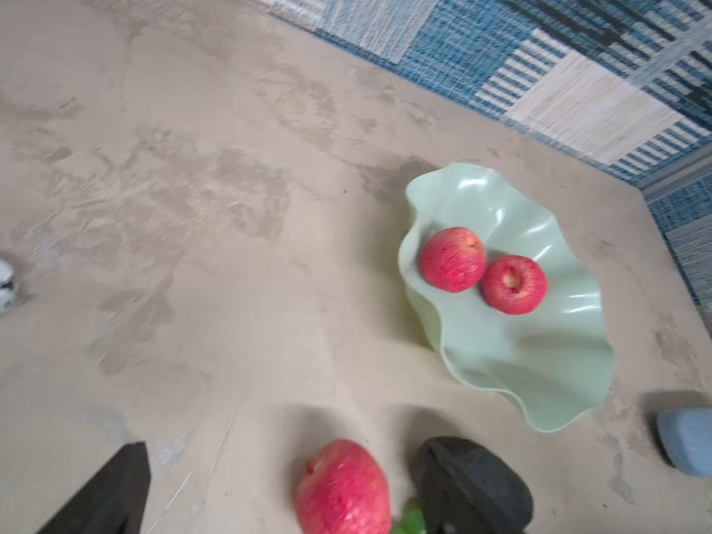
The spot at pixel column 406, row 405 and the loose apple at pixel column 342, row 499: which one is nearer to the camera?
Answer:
Pretty sure it's the loose apple at pixel column 342, row 499.
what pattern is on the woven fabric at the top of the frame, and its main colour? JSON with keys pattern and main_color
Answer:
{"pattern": "patchwork of stripes", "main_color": "blue"}
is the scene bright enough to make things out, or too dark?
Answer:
bright enough
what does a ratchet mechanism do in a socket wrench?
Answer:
It lets the handle swing back freely while turning the fastener in only one direction.
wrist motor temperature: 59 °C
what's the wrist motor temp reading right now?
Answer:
The wrist motor is reading 59 °C.
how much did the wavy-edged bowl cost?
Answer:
Can't tell the bowl's price from a photo.
